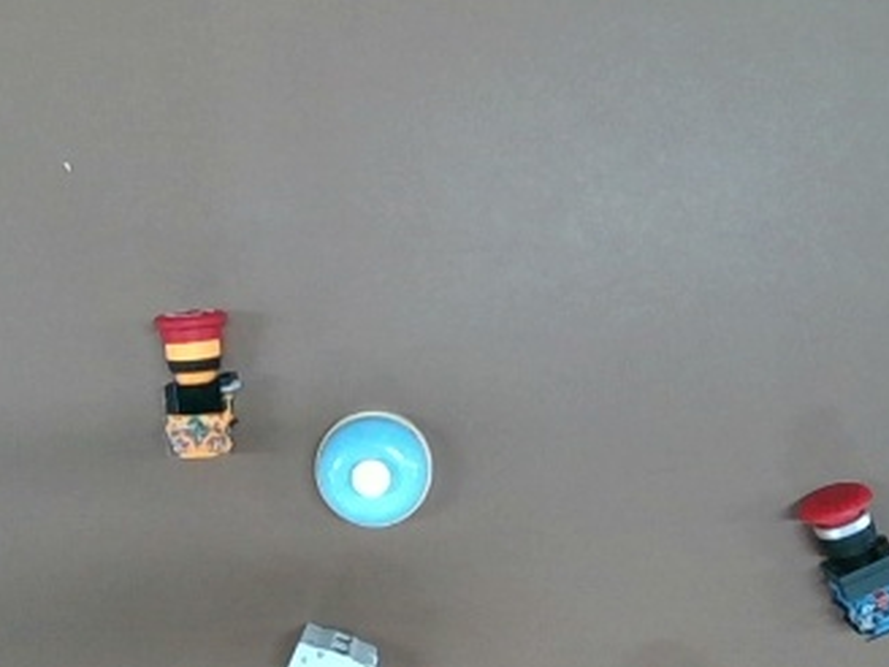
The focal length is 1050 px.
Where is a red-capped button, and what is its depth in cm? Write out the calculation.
Location: (830, 508)
Edge pixels: (800, 505), (868, 505)
Apparent span = 868 − 800 = 68 px
True span ≈ 3.4 cm
Distance = focal length × true span / apparent span = 1050 × 3.4 / 68 = 52.5 cm
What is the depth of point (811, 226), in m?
0.550
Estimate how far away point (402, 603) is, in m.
0.597
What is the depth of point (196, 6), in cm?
55.2
